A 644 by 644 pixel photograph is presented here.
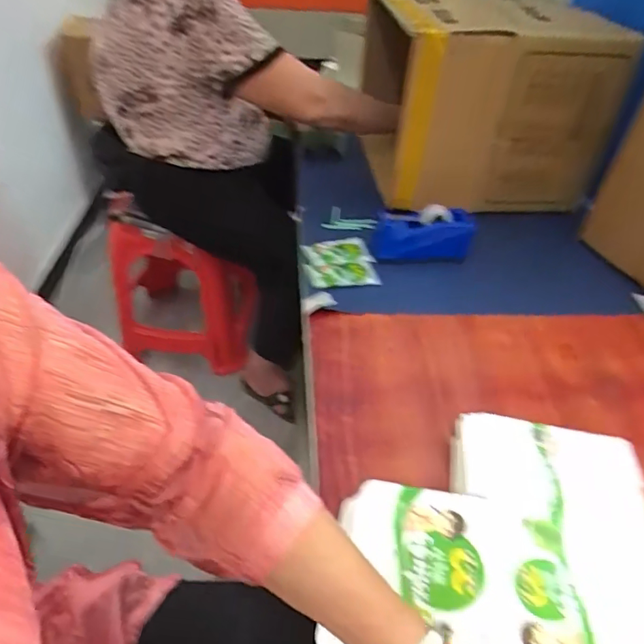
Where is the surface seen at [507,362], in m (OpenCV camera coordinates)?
(0.237, 0.051, 0.638)

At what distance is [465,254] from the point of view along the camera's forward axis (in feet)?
2.629

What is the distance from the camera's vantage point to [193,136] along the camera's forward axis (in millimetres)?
985

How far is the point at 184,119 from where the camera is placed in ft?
3.164

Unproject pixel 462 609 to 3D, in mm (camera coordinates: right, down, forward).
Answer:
(111, 227, 395)

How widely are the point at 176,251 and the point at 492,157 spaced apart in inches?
27.78

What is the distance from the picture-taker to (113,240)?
3.878ft

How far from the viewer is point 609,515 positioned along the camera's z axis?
45.4cm

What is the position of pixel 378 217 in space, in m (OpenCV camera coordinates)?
(0.091, -0.169, 0.805)

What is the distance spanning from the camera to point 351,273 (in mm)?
757

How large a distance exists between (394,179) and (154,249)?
57.0cm

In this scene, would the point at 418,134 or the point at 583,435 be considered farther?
the point at 418,134

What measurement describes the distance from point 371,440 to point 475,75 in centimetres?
60.8

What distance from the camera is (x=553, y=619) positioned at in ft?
1.274

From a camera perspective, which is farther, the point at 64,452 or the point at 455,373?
the point at 455,373

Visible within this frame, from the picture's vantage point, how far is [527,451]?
1.637ft

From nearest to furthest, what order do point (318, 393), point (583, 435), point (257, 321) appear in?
1. point (583, 435)
2. point (318, 393)
3. point (257, 321)

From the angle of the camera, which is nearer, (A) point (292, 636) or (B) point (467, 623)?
(B) point (467, 623)

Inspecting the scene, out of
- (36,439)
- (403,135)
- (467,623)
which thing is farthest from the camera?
(403,135)

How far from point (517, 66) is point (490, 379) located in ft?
1.511

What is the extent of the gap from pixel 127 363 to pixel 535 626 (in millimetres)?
360

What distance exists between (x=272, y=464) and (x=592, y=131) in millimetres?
783

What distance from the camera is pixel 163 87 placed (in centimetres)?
92.4
